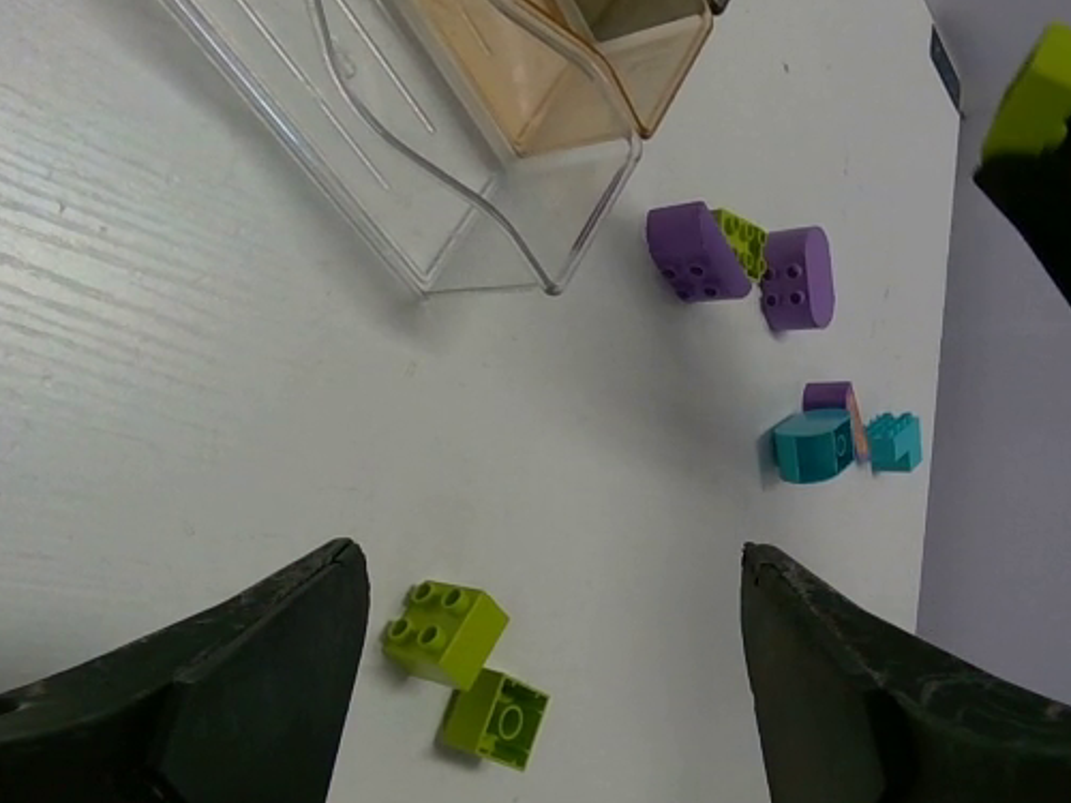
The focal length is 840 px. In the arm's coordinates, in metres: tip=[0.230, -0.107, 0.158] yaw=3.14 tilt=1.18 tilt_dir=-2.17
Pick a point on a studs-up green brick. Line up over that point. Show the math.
Studs-up green brick: at (448, 630)
Where the gripper would land: (143, 522)
Error right in the picture ≈ 0.092 m
Error up in the picture ≈ -0.043 m
Picture right, in the arm's axes = (cos(yaw), sin(yaw)) = (cos(3.14), sin(3.14)) = (-1.000, 0.002)
Picture up, in the arm's axes = (-sin(yaw), cos(yaw)) = (-0.002, -1.000)
Move = error right × picture right + error up × picture up = 0.092 × (-1.000, 0.002) + (-0.043) × (-0.002, -1.000) = (-0.092, 0.043) m
Goal = tip + move = (0.230, -0.107) + (-0.092, 0.043) = (0.138, -0.064) m
Distance to move = √((-0.092)² + 0.043²) = 0.102 m
Lined up to begin with (within 0.02 m)? 0.102 ≥ 0.02, so no
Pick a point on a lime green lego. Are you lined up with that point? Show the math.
Lime green lego: at (1052, 88)
Where the gripper would land: (143, 522)
Error right in the picture ≈ 0.209 m
Error up in the picture ≈ 0.144 m
Picture right, in the arm's axes = (cos(yaw), sin(yaw)) = (cos(3.14), sin(3.14)) = (-1.000, 0.002)
Picture up, in the arm's axes = (-sin(yaw), cos(yaw)) = (-0.002, -1.000)
Move = error right × picture right + error up × picture up = 0.209 × (-1.000, 0.002) + 0.144 × (-0.002, -1.000) = (-0.209, -0.144) m
Goal = tip + move = (0.230, -0.107) + (-0.209, -0.144) = (0.021, -0.251) m
Distance to move = √((-0.209)² + (-0.144)²) = 0.254 m
Lined up (within 0.02 m)? 0.254 ≥ 0.02, so no
